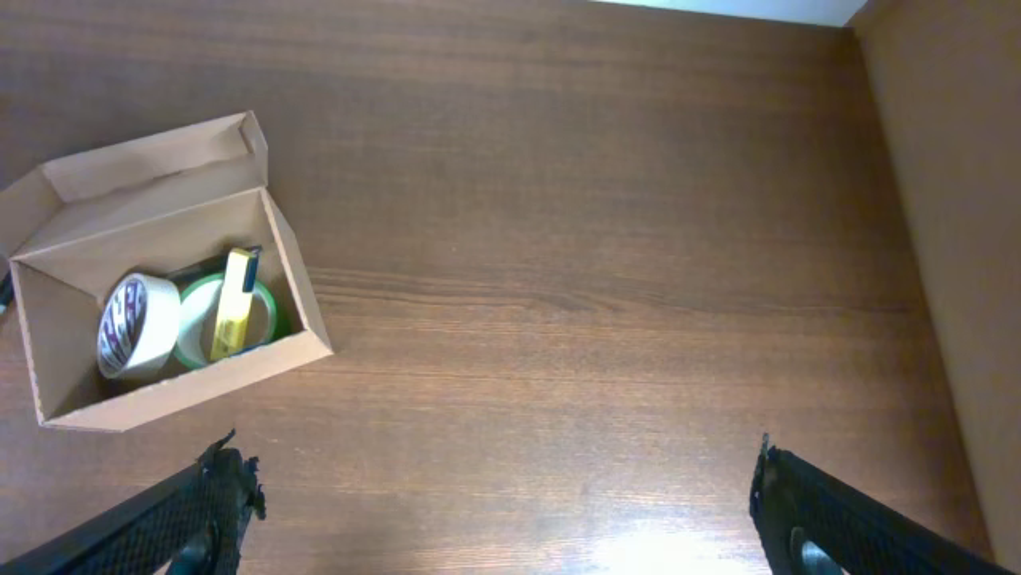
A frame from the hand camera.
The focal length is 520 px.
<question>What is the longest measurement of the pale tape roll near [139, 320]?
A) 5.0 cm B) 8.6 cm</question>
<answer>B</answer>
